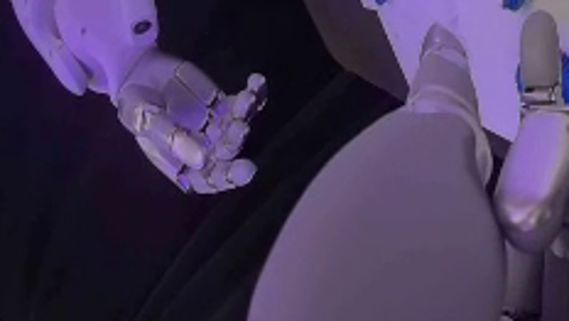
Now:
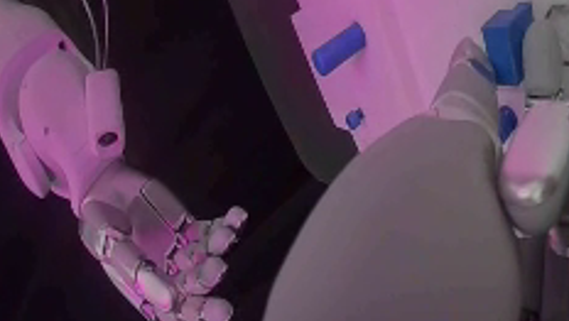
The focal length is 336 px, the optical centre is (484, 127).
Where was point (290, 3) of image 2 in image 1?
out of view
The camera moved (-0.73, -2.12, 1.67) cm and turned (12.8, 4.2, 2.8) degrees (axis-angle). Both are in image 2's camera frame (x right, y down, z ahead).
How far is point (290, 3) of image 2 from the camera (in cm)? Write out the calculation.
In image 1: out of view, so can't triangulate
Depth ≈ 28.6 cm
